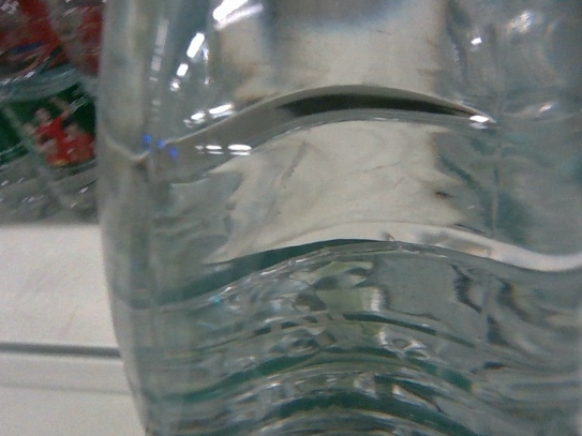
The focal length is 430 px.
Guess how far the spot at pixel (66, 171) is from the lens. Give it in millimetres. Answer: 321 millimetres
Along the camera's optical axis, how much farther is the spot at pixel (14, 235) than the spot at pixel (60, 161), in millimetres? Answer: 56 millimetres
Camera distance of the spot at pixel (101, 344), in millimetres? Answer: 278 millimetres
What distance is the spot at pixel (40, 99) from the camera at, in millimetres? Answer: 283 millimetres
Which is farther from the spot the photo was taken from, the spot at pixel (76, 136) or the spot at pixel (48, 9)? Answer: the spot at pixel (76, 136)
